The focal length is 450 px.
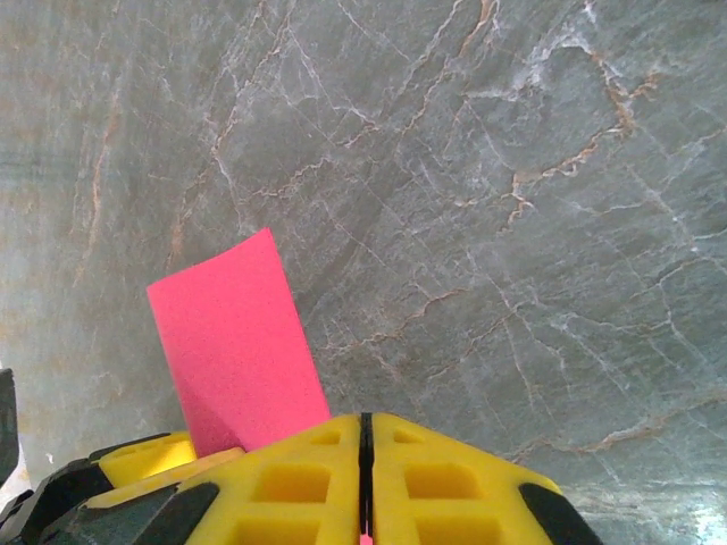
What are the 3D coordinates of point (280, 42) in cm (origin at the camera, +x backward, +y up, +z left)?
(-17.3, 8.9, 3.5)

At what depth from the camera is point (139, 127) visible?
0.26 metres

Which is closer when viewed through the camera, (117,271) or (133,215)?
(133,215)

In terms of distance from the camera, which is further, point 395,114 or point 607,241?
point 395,114

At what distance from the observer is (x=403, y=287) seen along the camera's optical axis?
151 mm

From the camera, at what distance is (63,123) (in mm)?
333

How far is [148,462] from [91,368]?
7.21 inches

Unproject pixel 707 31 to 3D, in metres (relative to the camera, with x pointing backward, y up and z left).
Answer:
(-0.092, 0.050, -0.071)

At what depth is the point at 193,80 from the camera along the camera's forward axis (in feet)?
0.70

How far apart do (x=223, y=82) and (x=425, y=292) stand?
13.6cm

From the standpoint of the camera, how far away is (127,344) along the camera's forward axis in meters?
0.31

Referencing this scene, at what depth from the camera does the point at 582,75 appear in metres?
0.11

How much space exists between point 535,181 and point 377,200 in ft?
0.18

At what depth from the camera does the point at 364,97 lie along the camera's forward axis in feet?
0.50

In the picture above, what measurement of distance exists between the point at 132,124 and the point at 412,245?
0.21 metres

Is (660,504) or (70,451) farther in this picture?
(70,451)

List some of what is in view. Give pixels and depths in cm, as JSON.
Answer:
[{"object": "paper", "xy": [233, 342], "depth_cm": 21.7}]

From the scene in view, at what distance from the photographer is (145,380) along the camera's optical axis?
11.70 inches
